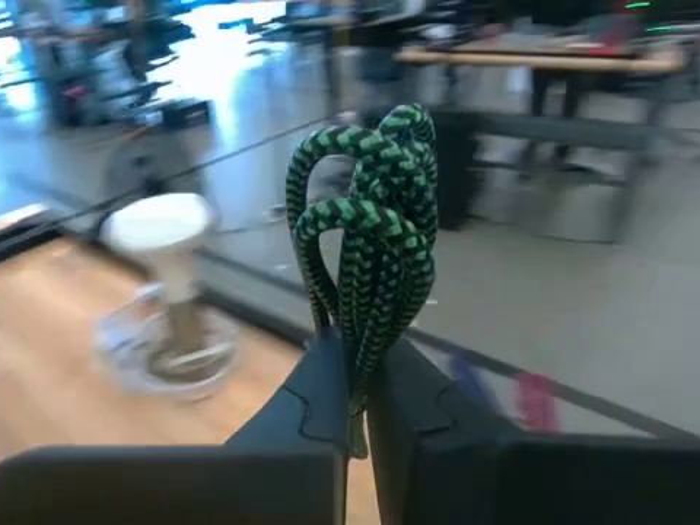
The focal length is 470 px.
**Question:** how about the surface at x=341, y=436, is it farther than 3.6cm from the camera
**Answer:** Yes.

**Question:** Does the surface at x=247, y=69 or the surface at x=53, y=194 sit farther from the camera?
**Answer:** I'd go with the surface at x=247, y=69.

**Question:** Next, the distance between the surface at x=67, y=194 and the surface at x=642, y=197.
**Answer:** That's roughly 372cm.

